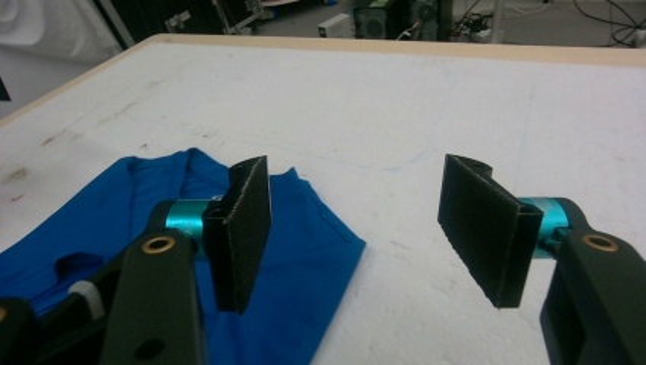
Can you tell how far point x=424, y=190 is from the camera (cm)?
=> 25.0
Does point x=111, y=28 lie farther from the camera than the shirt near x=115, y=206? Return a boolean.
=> True
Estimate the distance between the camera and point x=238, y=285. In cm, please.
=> 8.0
